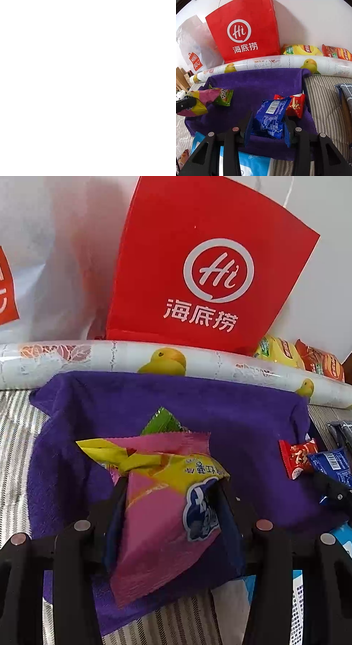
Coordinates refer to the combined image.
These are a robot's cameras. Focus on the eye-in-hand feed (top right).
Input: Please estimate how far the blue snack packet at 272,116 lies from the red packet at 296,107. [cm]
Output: 6.8cm.
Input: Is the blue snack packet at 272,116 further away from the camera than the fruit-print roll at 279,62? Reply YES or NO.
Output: NO.
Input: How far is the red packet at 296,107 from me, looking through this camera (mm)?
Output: 143mm.
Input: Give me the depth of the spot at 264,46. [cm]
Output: 24.0cm.
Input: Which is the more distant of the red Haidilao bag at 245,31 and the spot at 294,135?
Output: The red Haidilao bag at 245,31.
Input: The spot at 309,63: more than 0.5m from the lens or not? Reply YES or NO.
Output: NO.
